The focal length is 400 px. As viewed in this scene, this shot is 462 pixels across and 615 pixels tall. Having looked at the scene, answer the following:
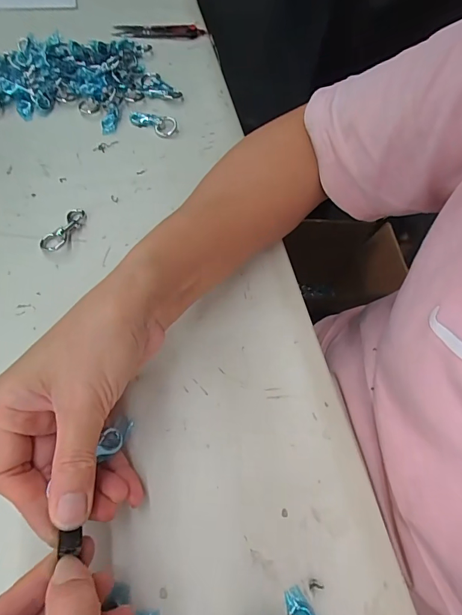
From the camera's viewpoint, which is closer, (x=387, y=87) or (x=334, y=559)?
(x=334, y=559)

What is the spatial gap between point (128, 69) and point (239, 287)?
30.7 cm

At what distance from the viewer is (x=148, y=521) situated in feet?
0.756

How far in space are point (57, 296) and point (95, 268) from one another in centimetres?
3.7

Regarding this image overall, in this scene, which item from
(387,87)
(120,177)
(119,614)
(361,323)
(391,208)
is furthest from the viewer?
(361,323)

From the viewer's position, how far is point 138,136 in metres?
0.404

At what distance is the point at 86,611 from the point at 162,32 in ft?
1.917

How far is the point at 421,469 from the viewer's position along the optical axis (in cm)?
25.5

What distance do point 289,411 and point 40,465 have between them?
0.510 ft

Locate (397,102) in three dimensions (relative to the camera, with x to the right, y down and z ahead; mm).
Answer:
(105, -130, 251)

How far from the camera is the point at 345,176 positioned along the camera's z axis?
295 millimetres

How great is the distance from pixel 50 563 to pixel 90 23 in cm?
60.2

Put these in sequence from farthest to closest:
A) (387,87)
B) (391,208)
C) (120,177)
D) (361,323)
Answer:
1. (361,323)
2. (120,177)
3. (391,208)
4. (387,87)

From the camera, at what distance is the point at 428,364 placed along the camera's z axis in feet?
0.777

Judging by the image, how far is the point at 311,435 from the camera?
263 millimetres

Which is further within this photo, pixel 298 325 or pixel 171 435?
pixel 298 325

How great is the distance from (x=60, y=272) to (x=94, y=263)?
2.7 centimetres

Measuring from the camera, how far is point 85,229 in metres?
0.340

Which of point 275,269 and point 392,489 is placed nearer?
point 392,489

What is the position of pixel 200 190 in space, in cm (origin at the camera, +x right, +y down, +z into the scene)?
(-2.2, -8.4, 28.3)

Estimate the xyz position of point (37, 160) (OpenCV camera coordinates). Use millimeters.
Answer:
(-185, -142, 380)

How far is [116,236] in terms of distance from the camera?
1.104 feet

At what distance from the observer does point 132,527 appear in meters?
0.228
